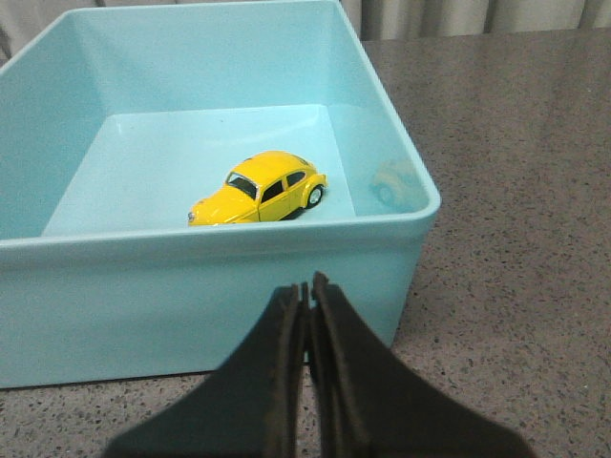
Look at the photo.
From this vantage point, how far off is the point at (x=242, y=156)?
=> 40.6cm
From this vantage point, how far off is the point at (x=216, y=282)?
=> 19.4cm
From this vantage point, how far off is the point at (x=367, y=373)?
=> 7.7cm
From this vantage point, how far off is the point at (x=130, y=224)?
=> 33.5cm
From this vantage point, how far off is the point at (x=12, y=44)?
=> 61.4cm
